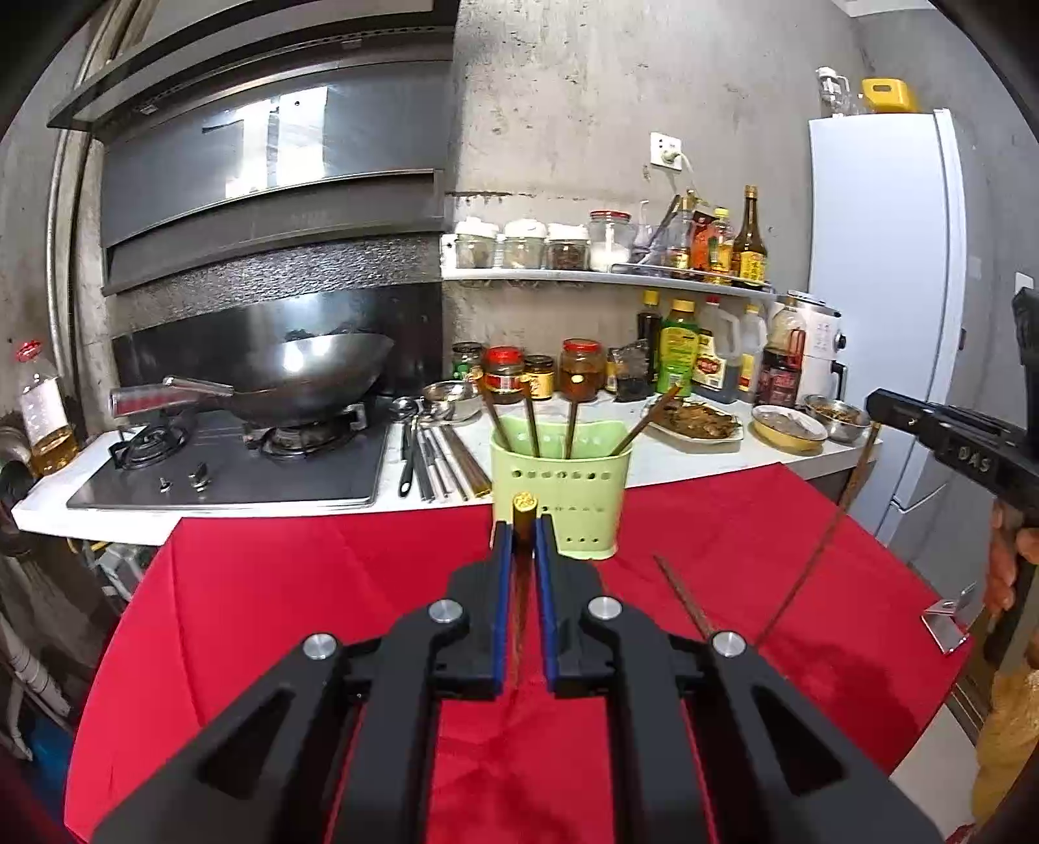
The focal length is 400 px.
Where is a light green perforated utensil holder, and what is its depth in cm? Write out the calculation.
Pixel: (561, 493)
Edges: (492, 485), (624, 491)
Span in pixels = √((624 - 492)² + (491 - 485)²) = 132 px
Physical span ≈ 13.3 cm
Distance from the camera = focal length · physical span / span in pixels = 400 · 13.3 / 132 = 40.3 cm
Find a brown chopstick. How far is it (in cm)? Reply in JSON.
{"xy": [523, 512], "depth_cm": 11.3}
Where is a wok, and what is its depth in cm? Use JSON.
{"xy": [304, 384], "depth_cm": 48.8}
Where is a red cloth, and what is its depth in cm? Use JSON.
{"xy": [324, 616], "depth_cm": 33.1}
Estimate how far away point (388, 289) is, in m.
0.78
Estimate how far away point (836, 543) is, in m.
0.41
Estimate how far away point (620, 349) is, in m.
0.87
